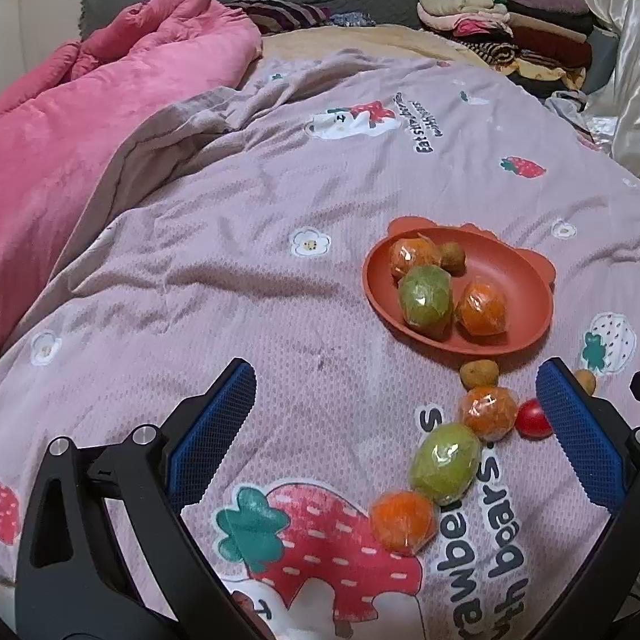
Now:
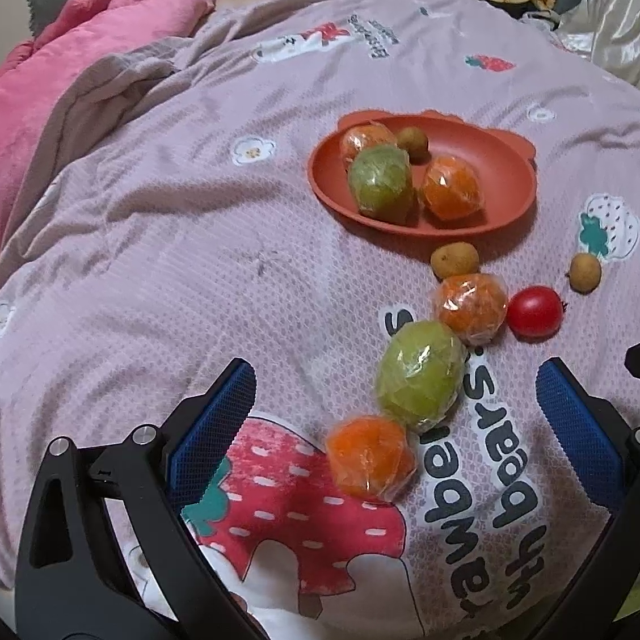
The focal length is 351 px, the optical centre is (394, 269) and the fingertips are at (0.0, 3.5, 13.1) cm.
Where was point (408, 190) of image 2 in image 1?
[449, 311]
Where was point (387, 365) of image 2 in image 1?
[423, 455]
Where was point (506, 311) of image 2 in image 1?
[515, 418]
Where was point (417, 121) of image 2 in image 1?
[457, 235]
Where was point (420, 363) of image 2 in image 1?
[449, 457]
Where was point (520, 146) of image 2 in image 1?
[543, 269]
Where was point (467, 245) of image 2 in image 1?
[491, 362]
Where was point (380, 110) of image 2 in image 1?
[425, 219]
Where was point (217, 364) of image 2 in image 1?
[283, 441]
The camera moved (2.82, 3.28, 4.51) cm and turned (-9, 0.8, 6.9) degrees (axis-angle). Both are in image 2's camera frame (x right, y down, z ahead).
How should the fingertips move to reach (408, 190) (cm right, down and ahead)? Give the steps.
Match in image 1: (449, 311)
Lens distortion: small
With the camera's turn undone = (449, 311) rotated by (9, -0.8, -6.9) degrees = (445, 249)
Parallax in y = 249 - 190 = 59 px
Pixels from centre = 249 - 269 = -20 px
Depth = (focal length * move down - pixels from centre * move ahead) / parallax = (351 * 3.28 - (-20) * 4.51) / 59 = (1151.28 - (-90.2)) / 59 = 1241.48 / 59 = 21.0 cm
Right of the camera = (x - centre x) * depth / focal length = (408 - 394) * 21.0 / 351 = 0.8 cm
Down from the camera = (y - centre y) * depth / focal length = (190 - 269) * 21.0 / 351 = -4.7 cm
From the fingertips = (right, down, depth) - fingertips = (0.8, -4.7, 21.0) - (0.0, 3.5, 13.1) = (0.8, -8.2, 7.9) cm
Would closing now pinch that exact spot? no
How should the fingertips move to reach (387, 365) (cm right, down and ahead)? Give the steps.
Match in image 1: (423, 455)
Lens distortion: too large to triangulate
Depth by eye ≈ 14.7 cm
Right of the camera = (x - centre x) * depth / focal length = (387 - 394) * 14.7 / 351 = -0.3 cm
Down from the camera = (y - centre y) * depth / focal length = (365 - 269) * 14.7 / 351 = 4.0 cm
From the fingertips = (right, down, depth) - fingertips = (-0.3, 4.0, 14.7) - (0.0, 3.5, 13.1) = (-0.3, 0.5, 1.6) cm
Would closing now pinch that exact spot? maybe
